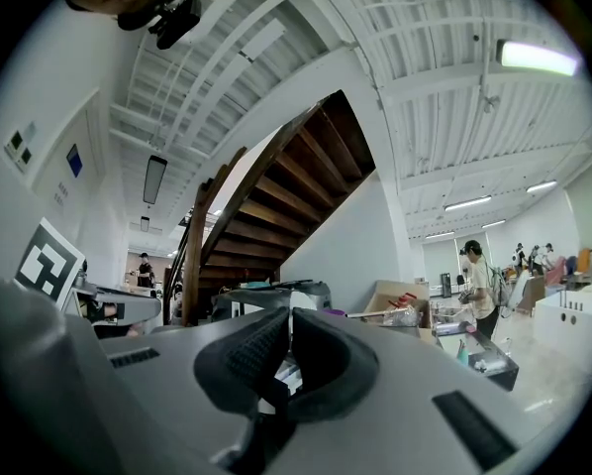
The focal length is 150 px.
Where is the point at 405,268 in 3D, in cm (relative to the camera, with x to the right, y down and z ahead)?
(141.9, 40.1, 167.6)

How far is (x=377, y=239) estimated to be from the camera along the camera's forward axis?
1.70 m

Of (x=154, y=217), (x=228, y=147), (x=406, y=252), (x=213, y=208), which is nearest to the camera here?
(x=228, y=147)

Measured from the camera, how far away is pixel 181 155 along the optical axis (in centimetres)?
141.7

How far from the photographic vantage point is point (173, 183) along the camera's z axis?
1.88m

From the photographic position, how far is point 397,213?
1.97m

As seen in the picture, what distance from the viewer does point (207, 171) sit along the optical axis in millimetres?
1501

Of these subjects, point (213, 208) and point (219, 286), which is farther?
point (219, 286)

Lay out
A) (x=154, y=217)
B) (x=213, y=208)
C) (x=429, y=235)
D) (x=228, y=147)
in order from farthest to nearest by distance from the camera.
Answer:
(x=429, y=235), (x=154, y=217), (x=213, y=208), (x=228, y=147)

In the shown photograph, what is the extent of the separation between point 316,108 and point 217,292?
94.90 inches

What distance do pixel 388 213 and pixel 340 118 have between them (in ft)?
4.01

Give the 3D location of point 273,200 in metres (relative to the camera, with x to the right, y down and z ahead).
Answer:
(-0.226, -0.372, 1.479)

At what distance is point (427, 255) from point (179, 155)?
7.47 m

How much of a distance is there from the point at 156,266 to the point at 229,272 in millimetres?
4415

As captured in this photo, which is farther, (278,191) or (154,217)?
(154,217)

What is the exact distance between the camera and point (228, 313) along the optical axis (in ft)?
2.98

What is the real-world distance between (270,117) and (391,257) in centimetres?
187.2

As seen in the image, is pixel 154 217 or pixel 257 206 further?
pixel 154 217

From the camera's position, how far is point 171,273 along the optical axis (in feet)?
7.31

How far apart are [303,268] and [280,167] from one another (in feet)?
4.81

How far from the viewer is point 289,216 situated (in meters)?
1.85

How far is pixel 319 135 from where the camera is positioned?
1.19m

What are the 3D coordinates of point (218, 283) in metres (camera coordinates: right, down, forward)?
(-1.122, 0.663, 1.971)
